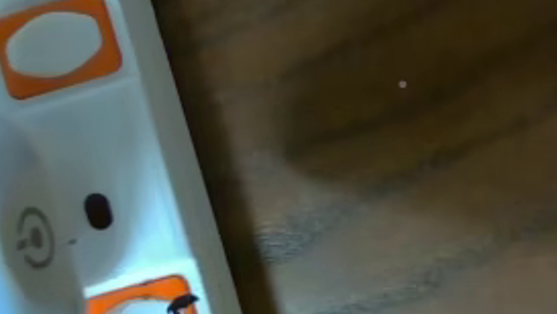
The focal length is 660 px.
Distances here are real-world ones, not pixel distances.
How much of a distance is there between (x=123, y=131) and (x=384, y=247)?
0.05m

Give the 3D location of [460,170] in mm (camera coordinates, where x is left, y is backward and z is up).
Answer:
(-32, -127, -2)

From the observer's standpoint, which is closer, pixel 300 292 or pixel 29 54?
pixel 29 54

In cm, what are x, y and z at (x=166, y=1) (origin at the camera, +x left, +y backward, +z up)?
(2.3, -13.3, 3.2)

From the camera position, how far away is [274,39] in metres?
0.13

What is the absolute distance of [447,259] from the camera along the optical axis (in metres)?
0.13

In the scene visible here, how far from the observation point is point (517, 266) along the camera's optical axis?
0.13 meters

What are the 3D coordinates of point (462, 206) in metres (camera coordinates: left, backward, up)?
(-0.032, -0.128, -0.009)

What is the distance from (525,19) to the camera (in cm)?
12.1

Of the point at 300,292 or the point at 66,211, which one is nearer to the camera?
the point at 66,211

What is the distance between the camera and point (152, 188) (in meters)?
0.12

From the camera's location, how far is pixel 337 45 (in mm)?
128

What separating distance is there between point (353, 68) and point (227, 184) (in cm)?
3.4

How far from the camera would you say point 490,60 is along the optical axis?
0.12m

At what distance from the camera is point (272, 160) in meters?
0.13

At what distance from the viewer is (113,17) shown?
0.12 m

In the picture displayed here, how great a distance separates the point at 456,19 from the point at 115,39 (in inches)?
2.37

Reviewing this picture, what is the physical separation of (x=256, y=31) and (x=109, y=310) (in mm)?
60

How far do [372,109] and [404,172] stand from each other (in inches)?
0.52
